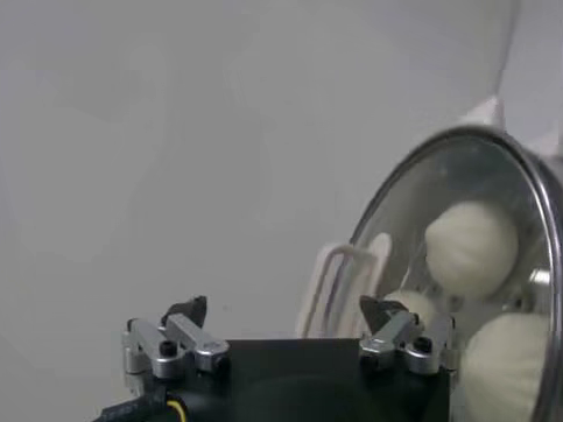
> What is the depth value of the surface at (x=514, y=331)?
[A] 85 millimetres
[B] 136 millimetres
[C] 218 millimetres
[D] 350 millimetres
C
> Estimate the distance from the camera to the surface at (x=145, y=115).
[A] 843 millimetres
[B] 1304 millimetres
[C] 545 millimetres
C
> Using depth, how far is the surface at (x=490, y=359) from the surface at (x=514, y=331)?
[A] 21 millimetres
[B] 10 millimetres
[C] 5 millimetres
A
